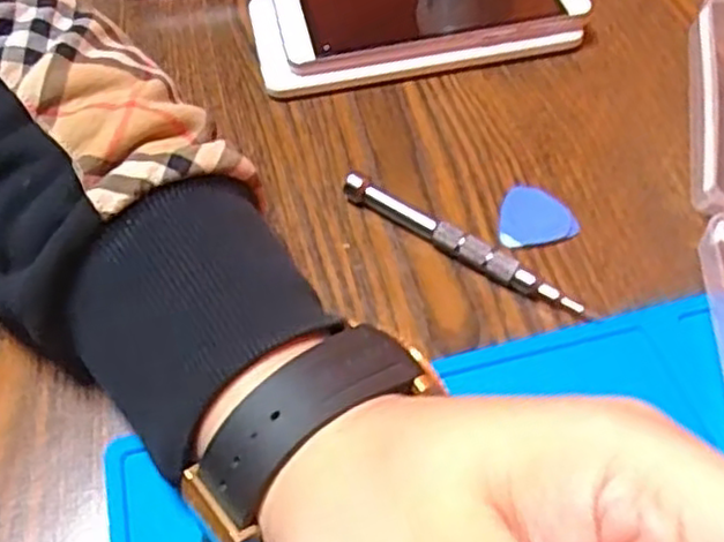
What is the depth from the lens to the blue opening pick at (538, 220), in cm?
30.8
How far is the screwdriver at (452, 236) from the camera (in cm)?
29.9
